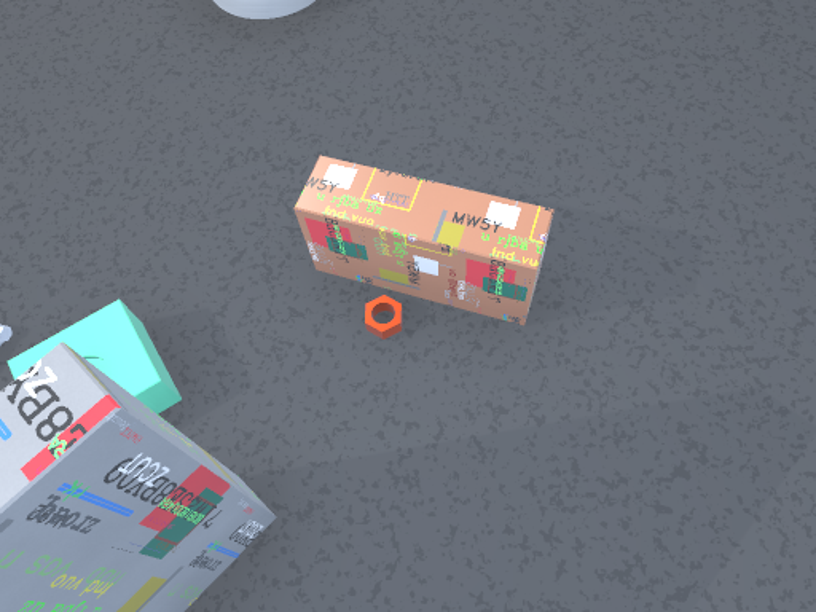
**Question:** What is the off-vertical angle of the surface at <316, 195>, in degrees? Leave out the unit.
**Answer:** 90

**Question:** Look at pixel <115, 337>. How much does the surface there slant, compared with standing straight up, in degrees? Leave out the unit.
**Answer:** 90

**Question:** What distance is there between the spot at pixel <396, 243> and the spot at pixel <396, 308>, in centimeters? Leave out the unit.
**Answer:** 4.5

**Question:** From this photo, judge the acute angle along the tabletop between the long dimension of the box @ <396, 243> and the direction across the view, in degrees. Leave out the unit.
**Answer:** 19

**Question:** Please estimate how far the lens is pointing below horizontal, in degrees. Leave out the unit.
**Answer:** 63

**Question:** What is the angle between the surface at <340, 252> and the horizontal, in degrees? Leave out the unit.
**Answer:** 90

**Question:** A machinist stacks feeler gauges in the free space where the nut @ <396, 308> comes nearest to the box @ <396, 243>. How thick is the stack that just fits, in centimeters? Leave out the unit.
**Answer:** 0.8

